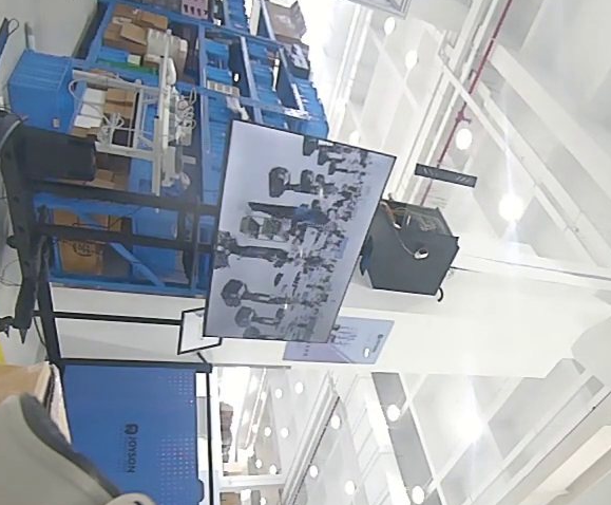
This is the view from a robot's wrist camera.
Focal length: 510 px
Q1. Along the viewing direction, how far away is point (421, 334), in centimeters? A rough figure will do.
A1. 455 cm

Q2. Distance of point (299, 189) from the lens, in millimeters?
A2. 2817 mm

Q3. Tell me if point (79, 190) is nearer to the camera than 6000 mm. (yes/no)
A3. Yes

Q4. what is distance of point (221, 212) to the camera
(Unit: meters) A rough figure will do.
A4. 2.85 m

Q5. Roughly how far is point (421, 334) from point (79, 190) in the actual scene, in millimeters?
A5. 2901 mm

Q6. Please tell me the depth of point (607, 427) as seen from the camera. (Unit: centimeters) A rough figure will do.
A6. 582 cm

